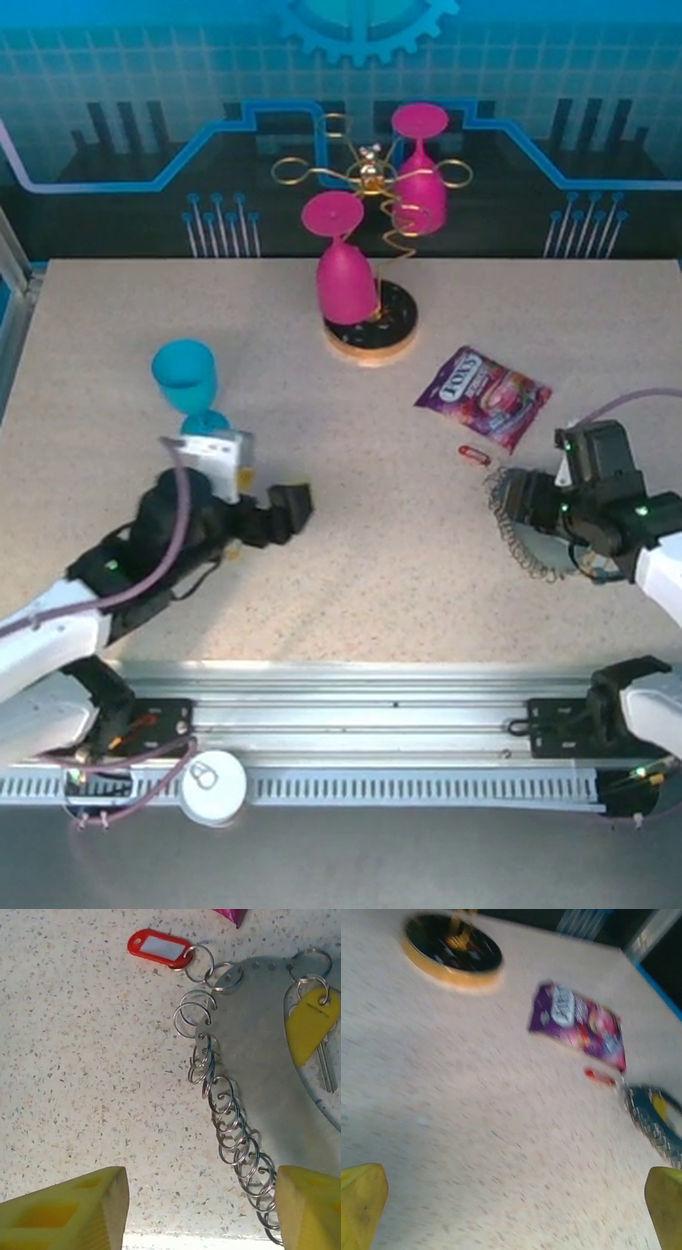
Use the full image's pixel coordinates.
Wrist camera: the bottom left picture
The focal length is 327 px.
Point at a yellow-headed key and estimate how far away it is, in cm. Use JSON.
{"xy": [310, 1024], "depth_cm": 18.0}
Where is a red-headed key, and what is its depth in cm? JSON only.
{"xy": [157, 946], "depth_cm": 21.8}
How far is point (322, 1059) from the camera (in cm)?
18.0
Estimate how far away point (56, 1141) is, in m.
0.235
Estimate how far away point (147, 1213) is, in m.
0.207
